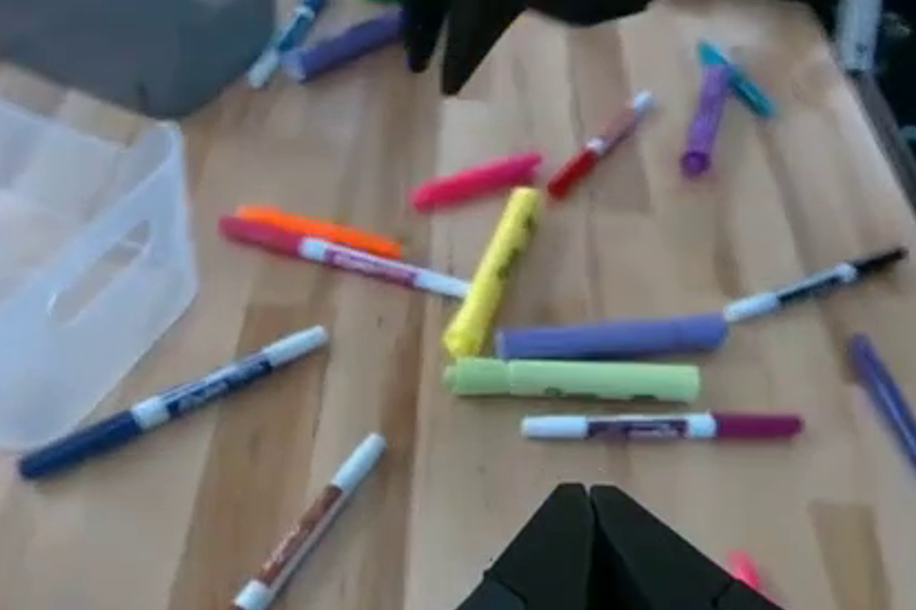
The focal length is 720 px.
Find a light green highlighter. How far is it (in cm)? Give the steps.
Pixel: (475, 378)
Endpoints: (444, 374), (699, 384)
Apparent size = √((699 − 444)² + (384 − 374)²) = 255 px
Actual size ≈ 12.1 cm
Distance = focal length × actual size ÷ apparent size = 720 × 12.1 ÷ 255 = 34.2 cm
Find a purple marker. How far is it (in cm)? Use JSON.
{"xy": [717, 74], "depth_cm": 51.9}
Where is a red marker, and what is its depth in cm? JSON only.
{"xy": [633, 114], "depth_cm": 48.9}
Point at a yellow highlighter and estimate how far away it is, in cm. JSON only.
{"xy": [466, 336], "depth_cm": 34.5}
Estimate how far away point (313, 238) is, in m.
0.375
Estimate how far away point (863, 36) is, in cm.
58.1
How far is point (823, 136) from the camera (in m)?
0.513
